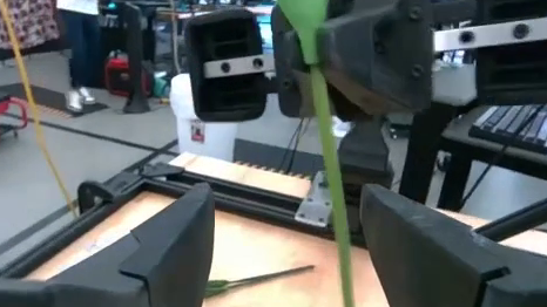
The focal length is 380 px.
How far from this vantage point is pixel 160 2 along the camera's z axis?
3.994 meters

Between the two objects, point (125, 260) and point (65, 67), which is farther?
point (65, 67)

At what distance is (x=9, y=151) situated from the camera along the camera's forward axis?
261.5 cm

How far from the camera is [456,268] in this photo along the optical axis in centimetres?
6.9

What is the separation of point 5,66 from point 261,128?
366.3 cm

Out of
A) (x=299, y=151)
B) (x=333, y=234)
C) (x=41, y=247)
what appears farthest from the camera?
(x=299, y=151)

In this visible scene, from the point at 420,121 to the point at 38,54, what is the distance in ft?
19.540

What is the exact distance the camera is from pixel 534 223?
0.499 m

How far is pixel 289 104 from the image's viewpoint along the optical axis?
19.3cm

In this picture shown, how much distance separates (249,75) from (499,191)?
9.347 ft

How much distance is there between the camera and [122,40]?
399.0 centimetres

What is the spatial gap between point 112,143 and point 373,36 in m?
3.044

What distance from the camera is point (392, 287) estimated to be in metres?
0.094

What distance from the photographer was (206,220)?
91 millimetres

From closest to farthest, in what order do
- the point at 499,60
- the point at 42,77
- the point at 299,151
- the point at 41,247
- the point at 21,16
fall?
the point at 499,60, the point at 41,247, the point at 299,151, the point at 42,77, the point at 21,16

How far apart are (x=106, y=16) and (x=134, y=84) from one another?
0.971 metres

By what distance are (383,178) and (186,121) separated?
80.18 inches

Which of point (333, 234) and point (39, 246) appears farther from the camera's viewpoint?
point (333, 234)

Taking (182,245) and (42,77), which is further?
(42,77)

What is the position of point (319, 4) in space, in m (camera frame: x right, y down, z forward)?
(0.014, -0.045, 0.113)

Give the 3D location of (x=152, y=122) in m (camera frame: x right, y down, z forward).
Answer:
(-1.099, -0.281, 3.378)

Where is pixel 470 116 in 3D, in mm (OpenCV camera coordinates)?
(497, -94, 983)

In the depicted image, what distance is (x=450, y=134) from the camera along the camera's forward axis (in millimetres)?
915
